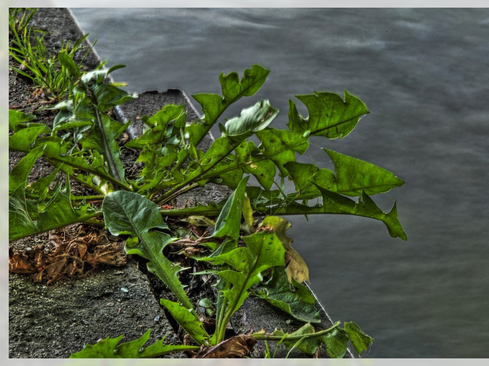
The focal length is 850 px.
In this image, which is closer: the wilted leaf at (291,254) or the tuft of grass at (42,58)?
The wilted leaf.
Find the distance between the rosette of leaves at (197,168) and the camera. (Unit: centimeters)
Approximately 79.0 cm.
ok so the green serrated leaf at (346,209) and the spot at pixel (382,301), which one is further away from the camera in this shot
The spot at pixel (382,301).
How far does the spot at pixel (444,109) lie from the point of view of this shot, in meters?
Approximately 1.453 m.
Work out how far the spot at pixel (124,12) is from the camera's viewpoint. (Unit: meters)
Approximately 1.626 m.
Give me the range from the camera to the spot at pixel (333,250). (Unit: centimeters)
Approximately 112.6 cm.
